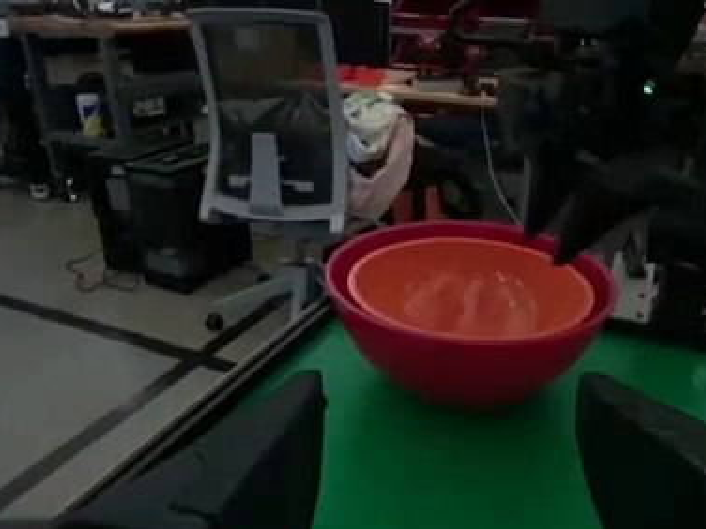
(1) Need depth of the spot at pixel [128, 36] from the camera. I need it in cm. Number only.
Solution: 356.1
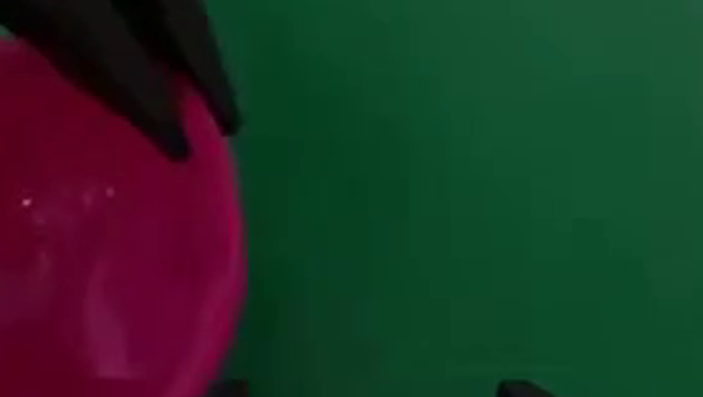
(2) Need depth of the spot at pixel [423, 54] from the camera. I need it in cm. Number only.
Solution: 29.7
